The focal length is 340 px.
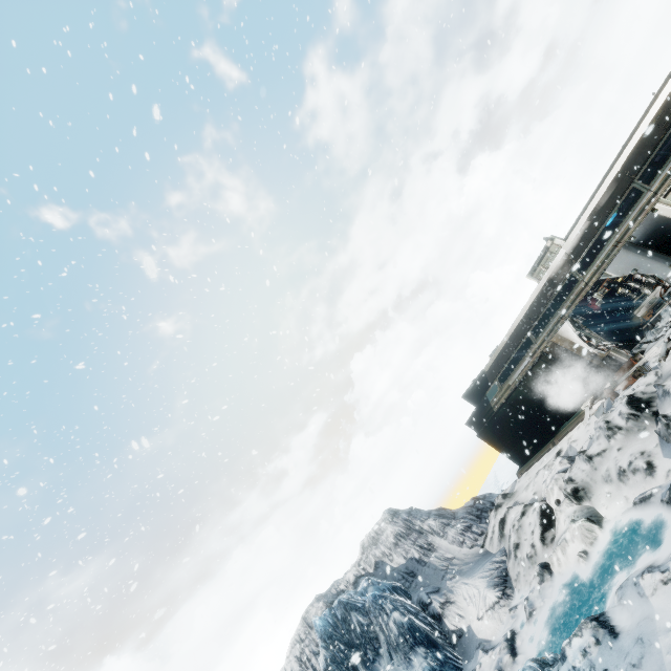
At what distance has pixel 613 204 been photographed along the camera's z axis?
13211mm

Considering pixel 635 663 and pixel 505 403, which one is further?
pixel 505 403

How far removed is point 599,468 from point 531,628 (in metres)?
5.45

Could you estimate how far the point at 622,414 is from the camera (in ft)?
35.8

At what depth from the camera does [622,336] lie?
1850cm

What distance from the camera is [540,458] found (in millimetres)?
17188

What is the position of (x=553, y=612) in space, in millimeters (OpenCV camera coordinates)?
(6520, 8311, 10055)

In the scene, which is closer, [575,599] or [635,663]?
[635,663]

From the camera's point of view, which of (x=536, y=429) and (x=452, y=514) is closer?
(x=536, y=429)

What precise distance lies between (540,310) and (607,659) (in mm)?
13541

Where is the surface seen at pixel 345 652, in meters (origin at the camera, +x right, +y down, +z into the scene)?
(0.46, 14.59, 15.43)

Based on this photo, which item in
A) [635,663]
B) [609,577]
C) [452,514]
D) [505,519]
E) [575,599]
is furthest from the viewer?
[452,514]

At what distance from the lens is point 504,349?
1956 centimetres

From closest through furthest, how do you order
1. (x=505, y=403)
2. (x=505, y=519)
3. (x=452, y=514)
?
(x=505, y=519) → (x=505, y=403) → (x=452, y=514)

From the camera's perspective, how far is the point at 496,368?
66.2 ft

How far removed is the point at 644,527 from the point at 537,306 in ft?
35.1

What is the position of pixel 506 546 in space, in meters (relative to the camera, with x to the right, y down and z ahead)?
(7.64, 9.42, 14.96)

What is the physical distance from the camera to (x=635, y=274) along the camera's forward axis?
463 inches

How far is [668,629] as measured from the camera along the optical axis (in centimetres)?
616

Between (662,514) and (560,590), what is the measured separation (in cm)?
412

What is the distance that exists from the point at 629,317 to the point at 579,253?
6.78 meters

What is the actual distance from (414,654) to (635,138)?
21.9m

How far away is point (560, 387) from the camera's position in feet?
51.4
